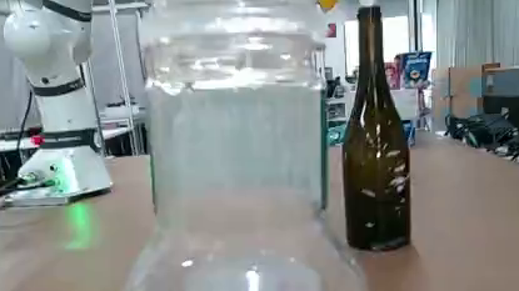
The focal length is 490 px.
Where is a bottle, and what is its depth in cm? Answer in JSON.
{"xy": [375, 143], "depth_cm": 59.0}
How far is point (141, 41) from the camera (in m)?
0.103
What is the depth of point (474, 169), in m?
1.035
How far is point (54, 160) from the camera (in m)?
1.041
